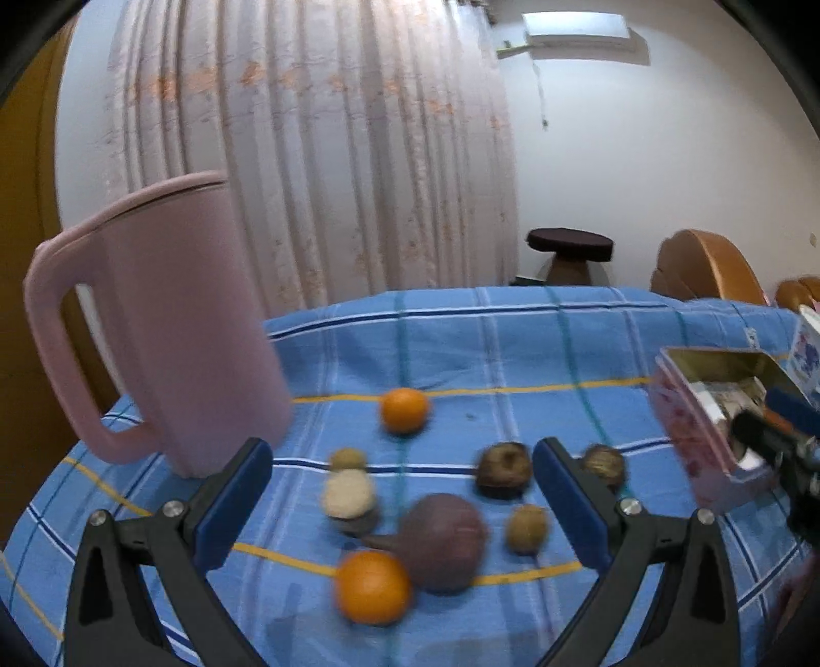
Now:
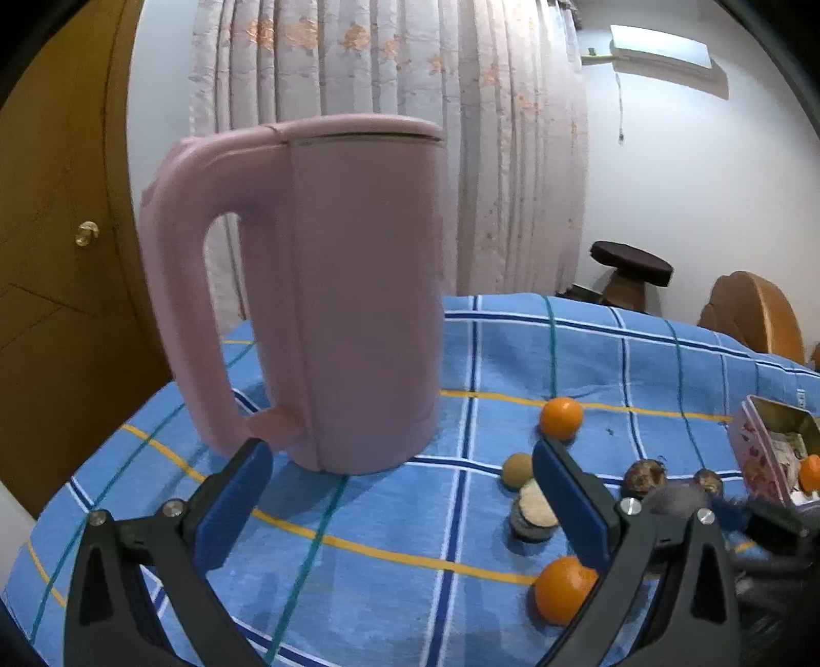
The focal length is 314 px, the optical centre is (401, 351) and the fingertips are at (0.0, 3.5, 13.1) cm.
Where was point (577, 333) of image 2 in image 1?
[429, 320]
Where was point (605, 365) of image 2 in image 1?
[463, 347]
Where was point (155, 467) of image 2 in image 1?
[77, 486]
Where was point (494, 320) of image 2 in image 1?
[344, 325]
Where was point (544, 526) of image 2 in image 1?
[344, 517]
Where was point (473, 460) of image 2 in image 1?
[310, 459]
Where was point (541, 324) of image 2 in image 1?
[390, 319]
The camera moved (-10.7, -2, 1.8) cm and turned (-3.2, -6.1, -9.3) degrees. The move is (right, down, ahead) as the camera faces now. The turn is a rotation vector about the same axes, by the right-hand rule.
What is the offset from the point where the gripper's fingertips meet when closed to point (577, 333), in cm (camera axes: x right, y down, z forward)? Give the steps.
Same point in image 1: (429, 320)
Lens distortion: too large to triangulate
Depth ≈ 26.5 cm
Right of the camera ≈ 16.9 cm
Down from the camera ≈ -1.7 cm
From the fingertips = (right, down, depth) - fingertips = (16.9, -1.7, 26.5) - (0.0, 3.5, 13.1) = (16.9, -5.2, 13.4) cm
Is that point where the fingertips would close? no
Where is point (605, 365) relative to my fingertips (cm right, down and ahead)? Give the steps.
Same point in image 1: (463, 347)
Lens distortion: too large to triangulate
Depth ≈ 25.2 cm
Right of the camera ≈ 19.4 cm
Down from the camera ≈ 1.3 cm
From the fingertips = (right, down, depth) - fingertips = (19.4, 1.3, 25.2) - (0.0, 3.5, 13.1) = (19.4, -2.2, 12.1) cm
Is that point where the fingertips would close? no
